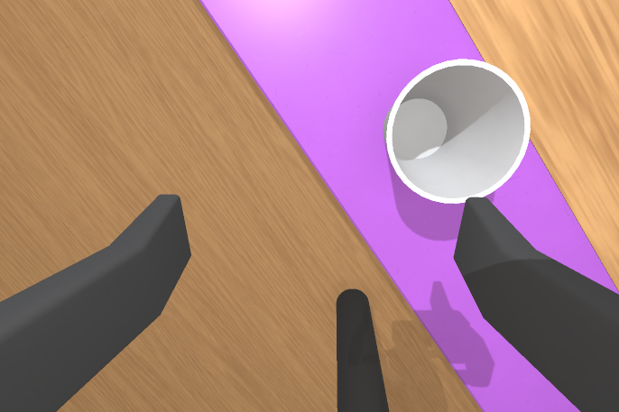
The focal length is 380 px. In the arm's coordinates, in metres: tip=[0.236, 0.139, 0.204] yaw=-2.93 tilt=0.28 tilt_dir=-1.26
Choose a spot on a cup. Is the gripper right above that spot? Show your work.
Cup: at (457, 131)
Where the gripper would land: (330, 156)
Gap right in the picture ≈ 0.097 m
Gap up in the picture ≈ 0.023 m
Picture right, in the arm's axes = (cos(yaw), sin(yaw)) = (cos(-2.93), sin(-2.93)) = (-0.978, -0.210)
Picture up, in the arm's axes = (-sin(yaw), cos(yaw)) = (0.210, -0.978)
Move = gap right × picture right + gap up × picture up = 0.097 × (-0.978, -0.210) + 0.023 × (0.210, -0.978) = (-0.090, -0.043) m
Target = tip + move = (0.236, 0.139) + (-0.090, -0.043) = (0.146, 0.096) m
Length of the move = √((-0.090)² + (-0.043)²) = 0.100 m
Lined up (within 0.02 m)? 0.100 ≥ 0.02, so no
